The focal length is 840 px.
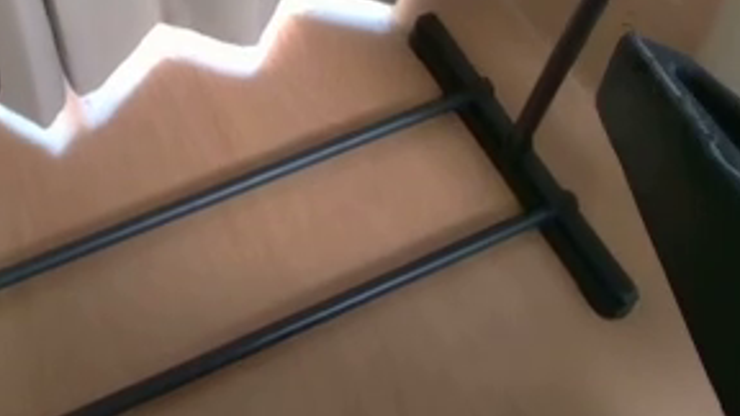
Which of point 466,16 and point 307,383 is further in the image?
point 466,16

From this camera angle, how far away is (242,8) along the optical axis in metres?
0.957

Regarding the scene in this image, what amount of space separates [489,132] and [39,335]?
54.5 centimetres

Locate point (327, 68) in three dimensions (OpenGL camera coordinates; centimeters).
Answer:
(-5.5, 17.6, -104.2)

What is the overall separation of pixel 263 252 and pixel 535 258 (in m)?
0.294

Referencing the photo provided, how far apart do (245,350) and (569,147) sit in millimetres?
451

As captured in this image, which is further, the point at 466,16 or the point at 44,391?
the point at 466,16

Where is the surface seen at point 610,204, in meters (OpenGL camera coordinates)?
(0.262, 0.009, -1.002)

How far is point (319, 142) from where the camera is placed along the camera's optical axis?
990 mm

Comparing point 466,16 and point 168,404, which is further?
point 466,16

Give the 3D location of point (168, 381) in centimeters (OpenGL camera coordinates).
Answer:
(-20.0, -16.9, -82.8)

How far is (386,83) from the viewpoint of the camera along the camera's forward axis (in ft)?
3.413

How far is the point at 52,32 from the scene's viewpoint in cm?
80.1

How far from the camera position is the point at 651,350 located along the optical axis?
3.041ft

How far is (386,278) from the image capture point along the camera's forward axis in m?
0.909

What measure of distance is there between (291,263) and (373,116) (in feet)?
0.706

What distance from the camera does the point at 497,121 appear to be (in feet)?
3.270

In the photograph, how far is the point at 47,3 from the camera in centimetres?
76.4

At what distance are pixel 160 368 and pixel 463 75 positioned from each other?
0.486 meters

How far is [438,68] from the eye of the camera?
1.041 m

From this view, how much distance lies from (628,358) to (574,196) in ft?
0.565
